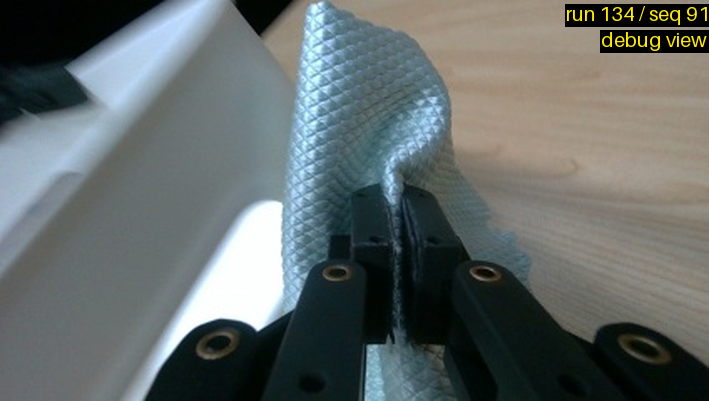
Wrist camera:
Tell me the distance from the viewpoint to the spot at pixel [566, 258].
Roughly 15.4 cm from the viewpoint.

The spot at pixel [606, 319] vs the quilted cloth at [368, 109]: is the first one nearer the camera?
Nope

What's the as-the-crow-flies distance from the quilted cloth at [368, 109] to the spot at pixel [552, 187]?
Estimated: 12.2 cm.

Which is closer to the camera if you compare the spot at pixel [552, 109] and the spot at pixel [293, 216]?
The spot at pixel [293, 216] sits closer.

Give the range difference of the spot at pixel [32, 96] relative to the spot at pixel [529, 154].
The spot at pixel [32, 96] is 3.8 cm farther back.

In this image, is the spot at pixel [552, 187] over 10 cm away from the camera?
Yep

